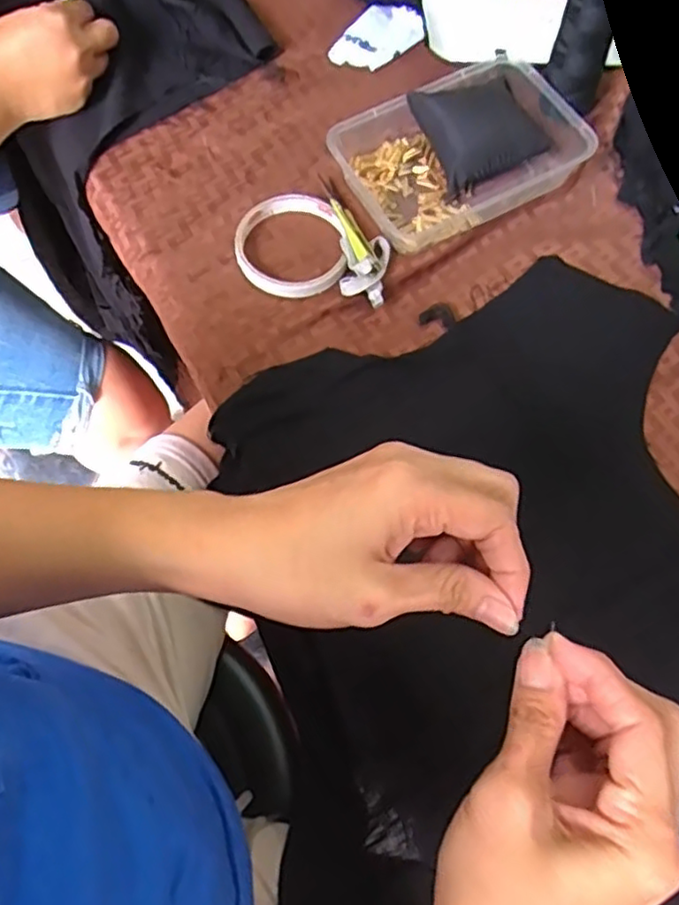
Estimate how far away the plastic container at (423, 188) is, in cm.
49.9
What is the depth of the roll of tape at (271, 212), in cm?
48.1
